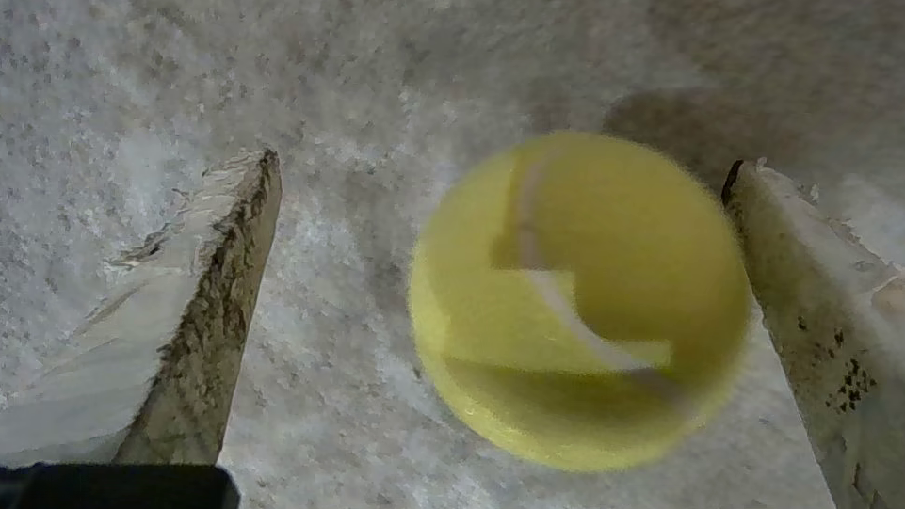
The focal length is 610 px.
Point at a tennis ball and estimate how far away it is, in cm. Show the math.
Pixel: (582, 296)
Opposite edges: (413, 252), (742, 348)
Apparent size = √((742 - 413)² + (348 - 252)²) = 343 px
Real size ≈ 6.3 cm
Distance from the camera = focal length · real size / apparent size = 610 · 6.3 / 343 = 11.2 cm
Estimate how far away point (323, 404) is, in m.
0.223
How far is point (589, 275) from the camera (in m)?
0.103
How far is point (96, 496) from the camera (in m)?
0.062
